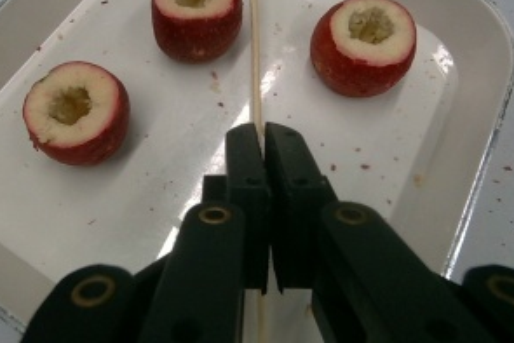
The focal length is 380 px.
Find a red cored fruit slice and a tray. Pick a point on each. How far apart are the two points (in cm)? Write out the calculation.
Red cored fruit slice: at (365, 35), depth ≈ 11.9 cm
Tray: at (13, 216), depth ≈ 11.2 cm
Gap in the image plane ≈ 12.1 cm
Depth gap = 11.9 - 11.2 = 0.7 cm
Distance = sqrt(gap in the image plane^2 + depth gap^2) = sqrt(12.1^2 + 0.7^2) = 12.1 cm
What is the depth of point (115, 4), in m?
0.142
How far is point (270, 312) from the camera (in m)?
0.098
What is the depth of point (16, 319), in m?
0.087
